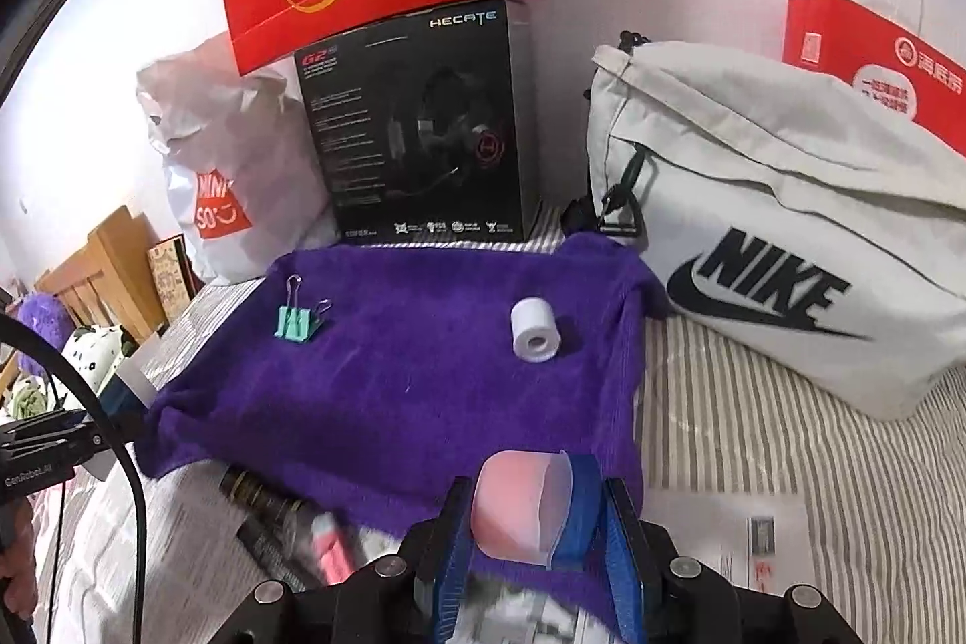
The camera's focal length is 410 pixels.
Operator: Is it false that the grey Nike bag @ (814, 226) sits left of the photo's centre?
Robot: yes
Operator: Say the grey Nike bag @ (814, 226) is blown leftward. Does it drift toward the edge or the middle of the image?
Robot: the middle
